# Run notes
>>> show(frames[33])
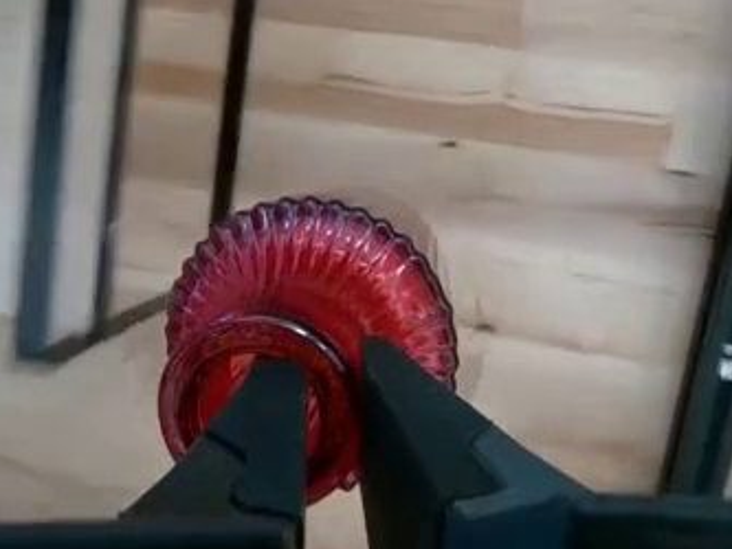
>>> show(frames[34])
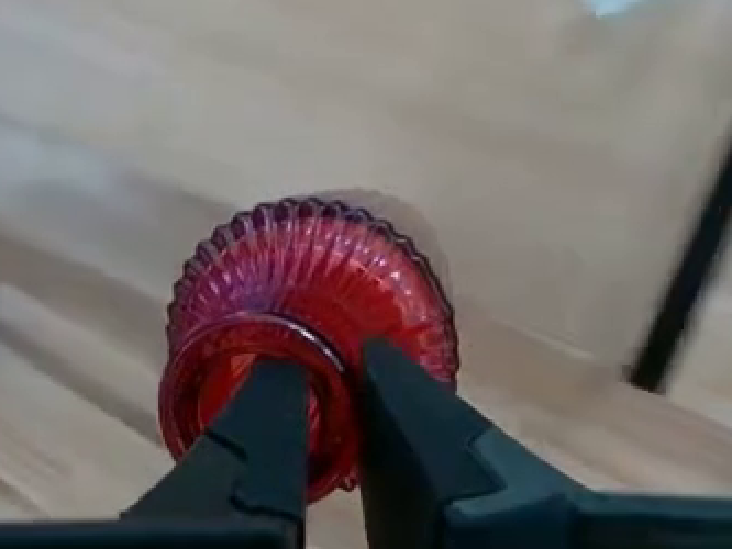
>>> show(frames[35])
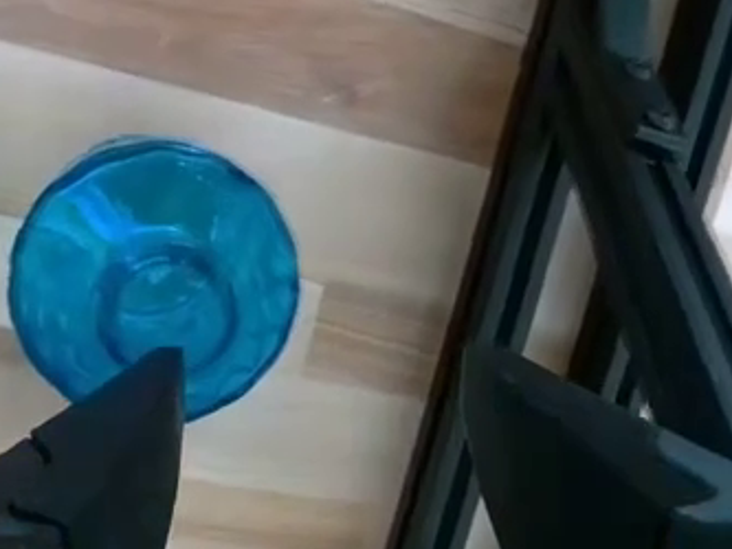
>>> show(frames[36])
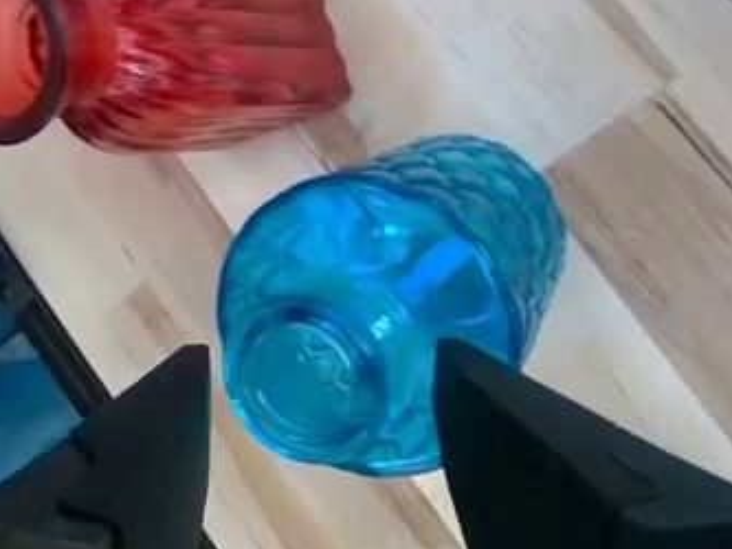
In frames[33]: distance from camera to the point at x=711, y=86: 33.8cm
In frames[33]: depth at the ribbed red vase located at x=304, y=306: 11.6cm
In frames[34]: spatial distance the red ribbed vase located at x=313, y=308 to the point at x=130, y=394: 39.6cm
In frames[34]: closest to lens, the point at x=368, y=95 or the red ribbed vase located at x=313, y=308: The red ribbed vase located at x=313, y=308
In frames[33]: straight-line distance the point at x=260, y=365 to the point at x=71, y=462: 33.7cm
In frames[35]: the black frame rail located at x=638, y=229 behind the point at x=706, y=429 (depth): 2.7cm
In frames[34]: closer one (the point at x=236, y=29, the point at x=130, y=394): The point at x=236, y=29
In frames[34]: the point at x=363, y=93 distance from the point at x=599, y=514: 25.3cm
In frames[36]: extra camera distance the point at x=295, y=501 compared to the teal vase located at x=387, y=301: 14.1cm
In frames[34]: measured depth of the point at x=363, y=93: 27.9cm
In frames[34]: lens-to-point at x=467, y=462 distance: 7.0cm
